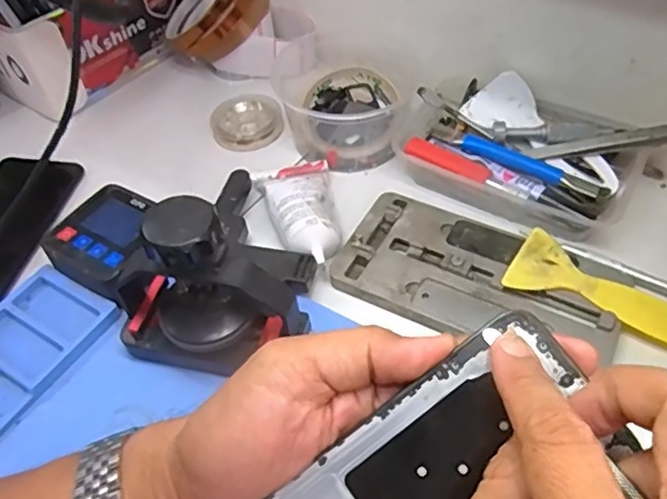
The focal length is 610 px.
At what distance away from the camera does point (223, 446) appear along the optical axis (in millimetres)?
218

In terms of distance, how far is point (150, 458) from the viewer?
0.242m

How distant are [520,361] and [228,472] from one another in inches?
4.33

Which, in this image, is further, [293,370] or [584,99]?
[584,99]

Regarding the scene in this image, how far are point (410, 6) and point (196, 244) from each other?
1.020ft

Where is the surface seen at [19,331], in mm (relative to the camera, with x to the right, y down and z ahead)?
(-201, 52, 394)

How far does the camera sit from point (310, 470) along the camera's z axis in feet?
0.764

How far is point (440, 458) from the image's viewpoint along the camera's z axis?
0.750 ft

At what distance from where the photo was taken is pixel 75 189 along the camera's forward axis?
50.3 cm

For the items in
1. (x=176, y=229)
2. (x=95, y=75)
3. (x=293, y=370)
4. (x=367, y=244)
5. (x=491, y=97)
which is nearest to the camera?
(x=293, y=370)

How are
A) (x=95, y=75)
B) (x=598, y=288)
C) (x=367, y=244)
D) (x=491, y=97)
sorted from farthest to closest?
(x=95, y=75)
(x=491, y=97)
(x=367, y=244)
(x=598, y=288)

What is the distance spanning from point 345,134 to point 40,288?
25.5 centimetres

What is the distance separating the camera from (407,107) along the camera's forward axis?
0.476m

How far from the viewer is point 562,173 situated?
0.433 m

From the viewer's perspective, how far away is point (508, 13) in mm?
452

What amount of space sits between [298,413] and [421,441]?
4.8 cm

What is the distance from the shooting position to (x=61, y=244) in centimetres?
40.6

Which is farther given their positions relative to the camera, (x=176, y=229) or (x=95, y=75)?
(x=95, y=75)

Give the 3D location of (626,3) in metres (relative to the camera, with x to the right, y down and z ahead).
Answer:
(0.194, -0.163, 0.396)

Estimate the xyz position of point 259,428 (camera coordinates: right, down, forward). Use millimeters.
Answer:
(-26, 63, 217)

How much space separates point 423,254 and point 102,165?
0.295 metres

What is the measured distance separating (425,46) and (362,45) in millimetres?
60

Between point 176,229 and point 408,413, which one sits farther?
point 176,229
